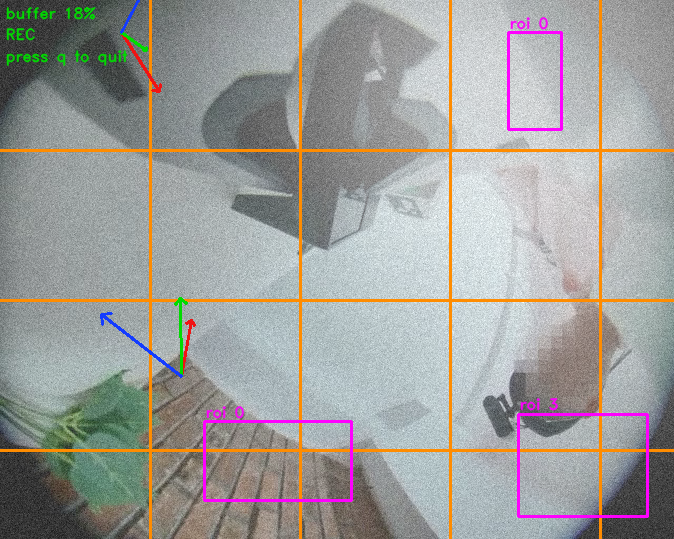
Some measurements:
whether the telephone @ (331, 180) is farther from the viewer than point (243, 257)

No

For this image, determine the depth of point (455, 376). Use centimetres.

The range from the camera to point (455, 376) is 72.8 cm.

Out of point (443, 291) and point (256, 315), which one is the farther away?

Looking at point (443, 291) and point (256, 315), the one further back is point (443, 291).

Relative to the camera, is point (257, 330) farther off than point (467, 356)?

No

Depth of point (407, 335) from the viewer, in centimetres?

Looking through the camera, point (407, 335) is about 73.6 cm away.

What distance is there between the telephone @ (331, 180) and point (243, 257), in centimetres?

distance from the telephone @ (331, 180) to point (243, 257) is roughly 19.7 cm

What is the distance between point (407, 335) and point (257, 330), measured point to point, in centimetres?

Measured in 3D, the distance from point (407, 335) to point (257, 330) is 70.5 cm.

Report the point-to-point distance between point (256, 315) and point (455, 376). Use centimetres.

The vector from point (256, 315) to point (455, 376) has a length of 116.9 cm.

